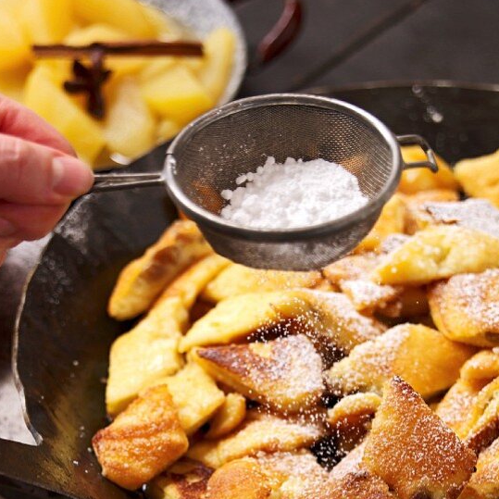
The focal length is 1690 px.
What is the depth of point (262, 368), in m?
0.632
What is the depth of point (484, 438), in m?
0.599
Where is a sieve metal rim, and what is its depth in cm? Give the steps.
Location: (280, 234)
Opposite edges: (162, 173), (403, 167)
Span in pixels = sqrt((403 - 162)^2 + (173 - 167)^2) = 241 px
True span ≈ 8.5 cm
Distance = focal length * true span / span in pixels = 1690 * 8.5 / 241 = 59.6 cm
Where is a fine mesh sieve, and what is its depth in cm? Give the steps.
Location: (277, 140)
Opposite edges: (93, 186), (433, 161)
Span in pixels = sqrt((433 - 93)^2 + (186 - 161)^2) = 341 px
True span ≈ 12.6 cm
Distance = focal length * true span / span in pixels = 1690 * 12.6 / 341 = 62.4 cm
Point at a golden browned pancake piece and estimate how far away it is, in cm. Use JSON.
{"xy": [445, 255], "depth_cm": 64.1}
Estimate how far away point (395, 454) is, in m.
0.581
